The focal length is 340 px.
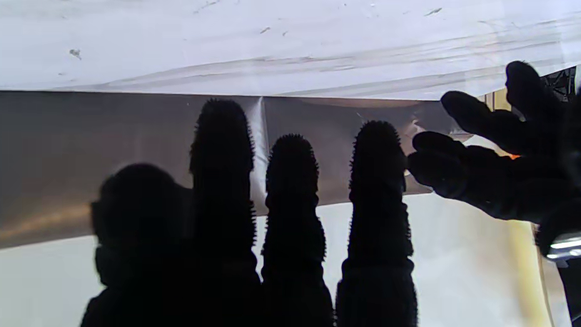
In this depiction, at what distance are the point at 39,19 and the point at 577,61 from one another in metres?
0.802

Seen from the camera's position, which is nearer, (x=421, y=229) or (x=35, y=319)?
(x=35, y=319)

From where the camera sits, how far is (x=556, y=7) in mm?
383

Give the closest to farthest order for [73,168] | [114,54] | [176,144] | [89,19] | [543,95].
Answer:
[543,95], [89,19], [114,54], [73,168], [176,144]

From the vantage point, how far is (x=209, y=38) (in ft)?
1.107

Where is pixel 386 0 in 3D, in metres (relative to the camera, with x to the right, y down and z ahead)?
(0.088, -0.150, 0.316)

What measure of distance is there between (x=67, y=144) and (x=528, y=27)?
0.591 metres

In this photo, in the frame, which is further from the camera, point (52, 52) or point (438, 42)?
point (438, 42)

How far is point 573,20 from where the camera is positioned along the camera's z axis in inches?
16.85

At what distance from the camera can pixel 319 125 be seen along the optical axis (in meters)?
0.624

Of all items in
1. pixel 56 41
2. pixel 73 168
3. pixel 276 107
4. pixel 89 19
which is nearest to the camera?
pixel 89 19

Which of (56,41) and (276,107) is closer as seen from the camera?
(56,41)

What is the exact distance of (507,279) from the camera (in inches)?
32.63

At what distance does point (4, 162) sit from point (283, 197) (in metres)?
0.403

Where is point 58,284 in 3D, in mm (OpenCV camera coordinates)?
(-264, 137, 378)

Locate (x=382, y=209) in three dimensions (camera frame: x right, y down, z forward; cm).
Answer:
(3.3, 1.7, 12.6)

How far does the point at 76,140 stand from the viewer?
415 mm

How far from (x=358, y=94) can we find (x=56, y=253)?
1.703 feet

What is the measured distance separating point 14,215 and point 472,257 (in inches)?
33.26

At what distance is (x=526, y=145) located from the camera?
0.222 meters

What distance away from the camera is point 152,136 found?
46.1cm

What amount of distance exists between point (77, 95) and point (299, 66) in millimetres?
288

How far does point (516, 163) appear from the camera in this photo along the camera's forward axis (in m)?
0.204
